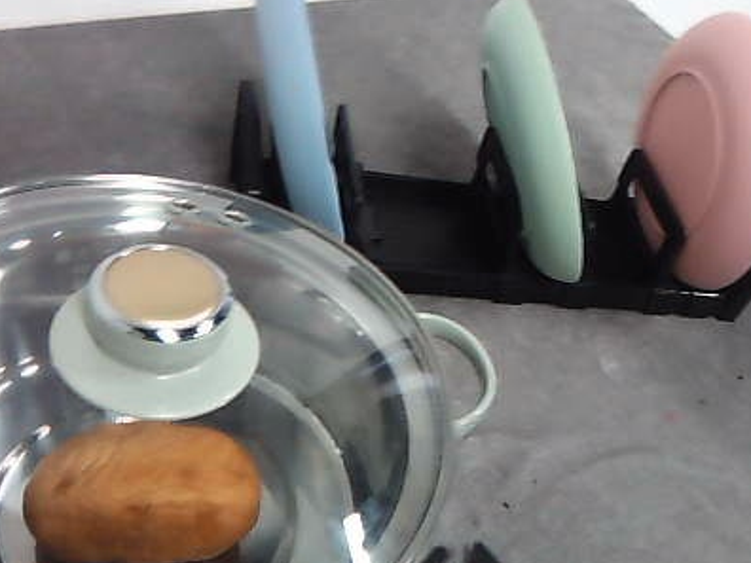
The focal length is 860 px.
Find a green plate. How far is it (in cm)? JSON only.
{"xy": [524, 103], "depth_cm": 52.9}
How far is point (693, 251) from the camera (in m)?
0.643
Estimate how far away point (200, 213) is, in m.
0.404
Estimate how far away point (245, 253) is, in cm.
41.0
